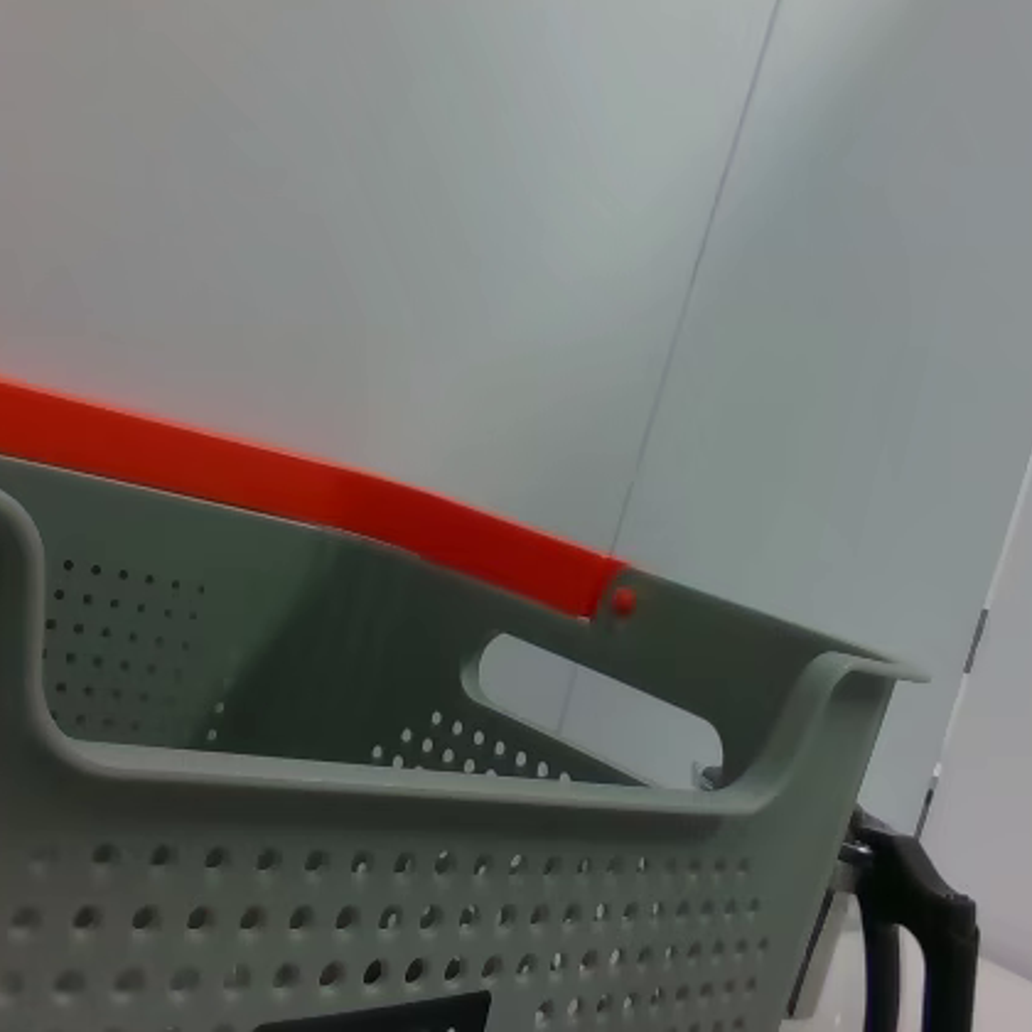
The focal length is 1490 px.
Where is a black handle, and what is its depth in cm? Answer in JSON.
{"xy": [903, 890], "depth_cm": 54.8}
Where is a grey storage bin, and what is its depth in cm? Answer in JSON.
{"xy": [1, 804], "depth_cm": 21.7}
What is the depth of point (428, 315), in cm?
58.7
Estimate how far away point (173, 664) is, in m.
0.523
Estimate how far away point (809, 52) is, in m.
0.705
